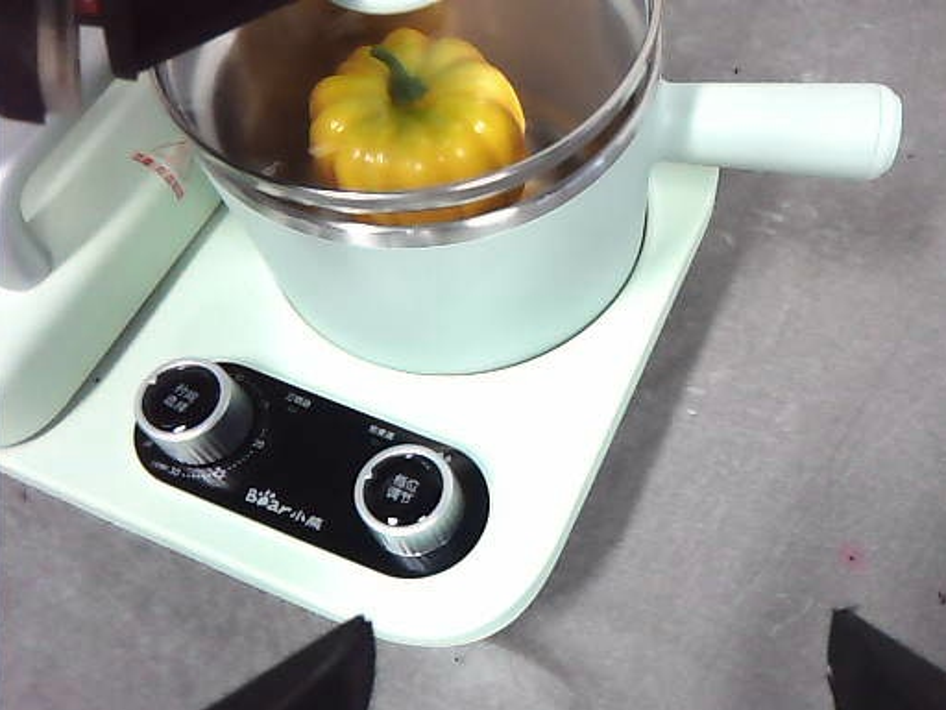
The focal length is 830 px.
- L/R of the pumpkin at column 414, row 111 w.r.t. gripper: left
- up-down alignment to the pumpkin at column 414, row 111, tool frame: up 7 cm
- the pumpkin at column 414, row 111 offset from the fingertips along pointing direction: 22 cm
